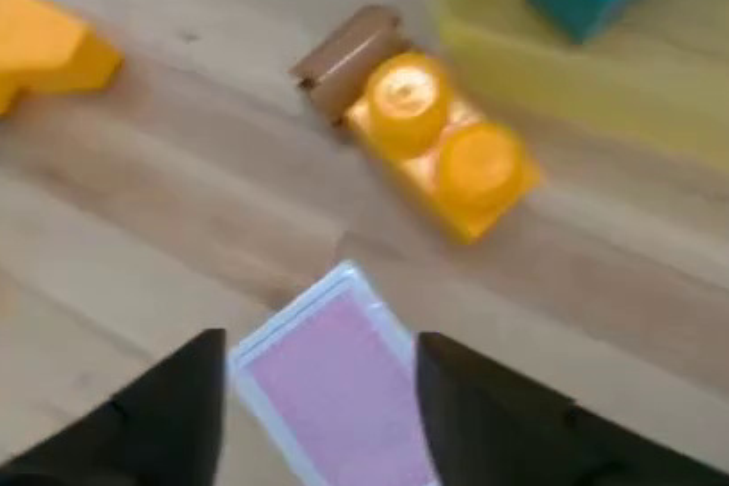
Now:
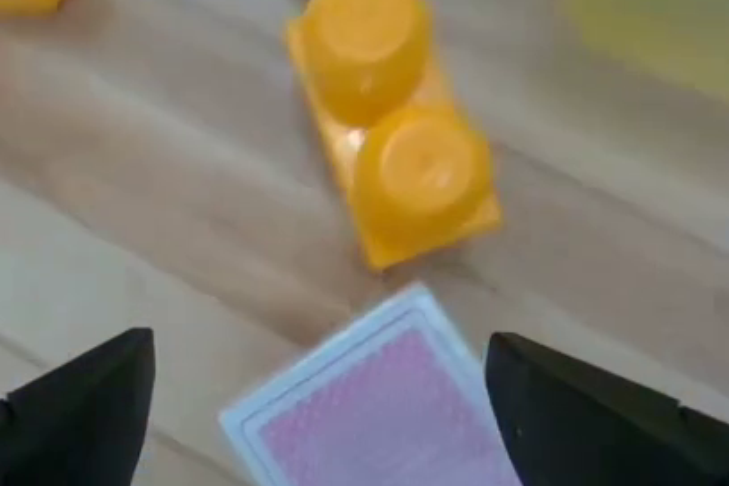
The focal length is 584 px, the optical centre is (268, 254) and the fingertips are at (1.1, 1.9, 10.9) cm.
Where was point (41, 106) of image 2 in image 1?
[100, 155]
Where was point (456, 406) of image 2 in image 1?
[376, 343]
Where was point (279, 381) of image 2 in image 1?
[259, 332]
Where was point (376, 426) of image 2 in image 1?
[324, 359]
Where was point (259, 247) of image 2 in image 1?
[248, 243]
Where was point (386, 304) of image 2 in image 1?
[329, 275]
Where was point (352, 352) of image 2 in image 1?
[307, 309]
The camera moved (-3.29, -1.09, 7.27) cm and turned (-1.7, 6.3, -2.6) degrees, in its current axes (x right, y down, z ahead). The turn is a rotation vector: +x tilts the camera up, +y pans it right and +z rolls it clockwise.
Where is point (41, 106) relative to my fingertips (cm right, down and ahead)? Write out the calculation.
Match in image 1: (100, 155)
Lens distortion: small, but the shift is too small to rely on once the turn is undone
Depth ≈ 18.7 cm
Right of the camera = (x - centre x) × depth / focal length = (41 - 268) × 18.7 / 584 = -7.3 cm
Down from the camera = (y - centre y) × depth / focal length = (106 - 254) × 18.7 / 584 = -4.7 cm
From the fingertips = (right, down, depth) - fingertips = (-7.3, -4.7, 18.7) - (1.1, 1.9, 10.9) = (-8.4, -6.6, 7.8) cm
Between the fingers? no
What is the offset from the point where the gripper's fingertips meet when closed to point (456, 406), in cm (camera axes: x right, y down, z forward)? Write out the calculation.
Match in image 1: (376, 343)
Lens distortion: small
With the camera's turn undone = (376, 343) rotated by (1.7, -6.3, 2.6) degrees = (307, 328)
Disparity in x = 307 - 456 = -149 px
Pixels from centre = 307 - 268 = 39 px
Depth = (focal length × move right - pixels from centre × move ahead) / disparity = (584 × (-3.29) - 39 × 7.27) / (-149) = (-1921.36 - 283.53) / (-149) = -2204.89 / (-149) = 14.8 cm
Right of the camera = (x - centre x) × depth / focal length = (456 - 268) × 14.8 / 584 = 4.8 cm
Down from the camera = (y - centre y) × depth / focal length = (406 - 254) × 14.8 / 584 = 3.9 cm
From the fingertips = (right, down, depth) - fingertips = (4.8, 3.9, 14.8) - (1.1, 1.9, 10.9) = (3.7, 2.0, 3.9) cm
Between the fingers? no
